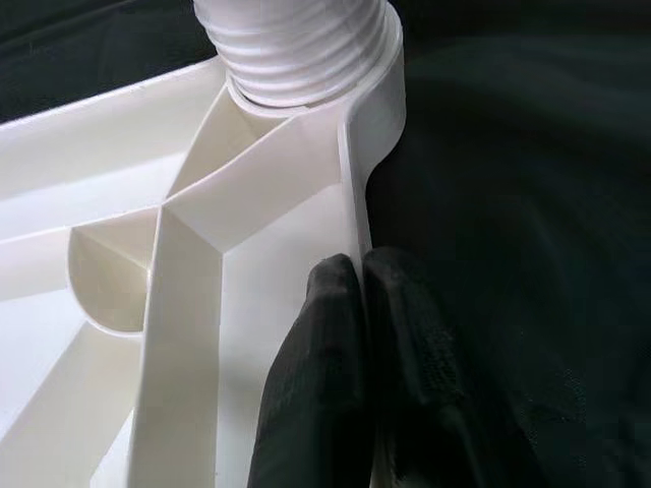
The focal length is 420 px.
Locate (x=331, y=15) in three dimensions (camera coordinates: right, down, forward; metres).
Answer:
(0.000, -0.065, 0.118)

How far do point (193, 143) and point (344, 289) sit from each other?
114mm

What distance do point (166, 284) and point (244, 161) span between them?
4.9 centimetres

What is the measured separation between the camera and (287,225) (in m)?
0.161

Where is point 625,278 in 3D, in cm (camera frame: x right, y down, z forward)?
(9.2, 1.1, 12.8)

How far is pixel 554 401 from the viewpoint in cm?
11.6

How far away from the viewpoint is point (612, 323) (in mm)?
122

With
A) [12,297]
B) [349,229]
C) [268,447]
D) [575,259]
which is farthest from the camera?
[12,297]

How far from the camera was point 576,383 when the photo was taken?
4.60 inches

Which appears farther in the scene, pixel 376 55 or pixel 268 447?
pixel 376 55

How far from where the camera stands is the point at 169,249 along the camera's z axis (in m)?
0.142

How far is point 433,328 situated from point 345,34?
97mm

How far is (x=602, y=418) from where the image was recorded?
0.112m

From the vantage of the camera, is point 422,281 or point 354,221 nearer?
point 422,281

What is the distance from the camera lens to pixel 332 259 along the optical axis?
0.091 meters

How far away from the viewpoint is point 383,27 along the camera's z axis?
0.135 meters

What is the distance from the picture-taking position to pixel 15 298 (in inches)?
7.62

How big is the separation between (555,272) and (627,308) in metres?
0.021

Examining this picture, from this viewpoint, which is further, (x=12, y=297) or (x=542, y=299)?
(x=12, y=297)

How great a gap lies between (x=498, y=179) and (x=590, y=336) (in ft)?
0.210

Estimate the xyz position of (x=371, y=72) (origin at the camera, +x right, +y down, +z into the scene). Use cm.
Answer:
(1.4, -5.7, 13.9)

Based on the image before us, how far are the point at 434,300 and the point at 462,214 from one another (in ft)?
0.305

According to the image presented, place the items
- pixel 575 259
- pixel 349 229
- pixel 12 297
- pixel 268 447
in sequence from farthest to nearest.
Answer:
1. pixel 12 297
2. pixel 575 259
3. pixel 349 229
4. pixel 268 447
